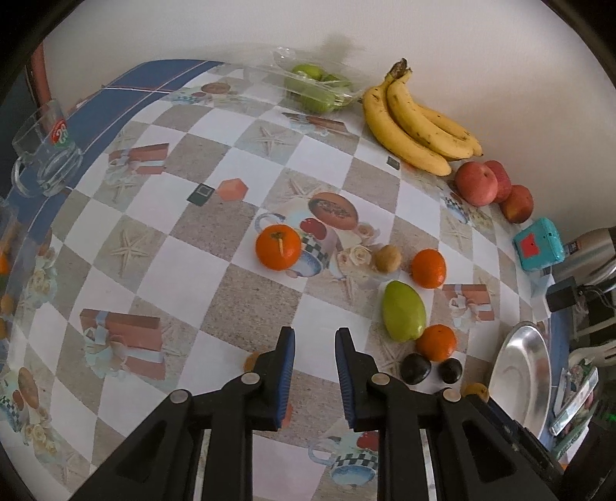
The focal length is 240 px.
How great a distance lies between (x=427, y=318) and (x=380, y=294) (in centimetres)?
6.1

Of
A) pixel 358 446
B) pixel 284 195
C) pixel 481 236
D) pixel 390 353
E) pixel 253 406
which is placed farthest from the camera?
pixel 481 236

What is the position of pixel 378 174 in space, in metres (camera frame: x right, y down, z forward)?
(0.082, -0.119, 0.266)

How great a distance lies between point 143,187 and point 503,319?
476 mm

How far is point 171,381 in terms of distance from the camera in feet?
0.475

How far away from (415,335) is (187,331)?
184mm

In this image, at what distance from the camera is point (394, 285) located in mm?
193

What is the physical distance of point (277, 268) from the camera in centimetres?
18.4

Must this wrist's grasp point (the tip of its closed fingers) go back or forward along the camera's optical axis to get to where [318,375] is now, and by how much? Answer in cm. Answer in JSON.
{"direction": "forward", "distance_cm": 4.5}

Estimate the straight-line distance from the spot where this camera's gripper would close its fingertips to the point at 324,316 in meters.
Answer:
0.065

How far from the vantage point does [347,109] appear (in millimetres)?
318

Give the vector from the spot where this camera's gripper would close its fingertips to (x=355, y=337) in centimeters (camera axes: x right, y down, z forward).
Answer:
(3.8, 2.2, 6.4)

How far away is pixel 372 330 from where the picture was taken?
0.200m

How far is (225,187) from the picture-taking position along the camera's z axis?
8.40 inches

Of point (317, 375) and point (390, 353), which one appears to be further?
point (390, 353)

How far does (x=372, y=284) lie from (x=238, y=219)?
13.8 cm

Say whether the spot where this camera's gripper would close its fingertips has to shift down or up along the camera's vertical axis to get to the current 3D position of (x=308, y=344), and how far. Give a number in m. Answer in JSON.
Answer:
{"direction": "down", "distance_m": 0.024}

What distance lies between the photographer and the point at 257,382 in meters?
0.072

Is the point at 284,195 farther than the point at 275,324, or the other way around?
the point at 284,195

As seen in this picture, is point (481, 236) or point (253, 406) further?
point (481, 236)

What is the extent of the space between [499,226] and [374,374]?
411 millimetres

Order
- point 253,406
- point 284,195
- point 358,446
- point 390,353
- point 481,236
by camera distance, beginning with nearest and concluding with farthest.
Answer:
point 253,406, point 358,446, point 390,353, point 284,195, point 481,236

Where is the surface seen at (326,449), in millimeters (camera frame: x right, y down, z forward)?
(12, 145, 153)

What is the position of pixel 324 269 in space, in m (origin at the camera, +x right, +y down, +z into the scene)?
(0.011, -0.002, 0.210)

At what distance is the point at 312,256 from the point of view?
211mm

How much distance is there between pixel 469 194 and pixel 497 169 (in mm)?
111

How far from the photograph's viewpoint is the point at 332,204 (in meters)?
0.236
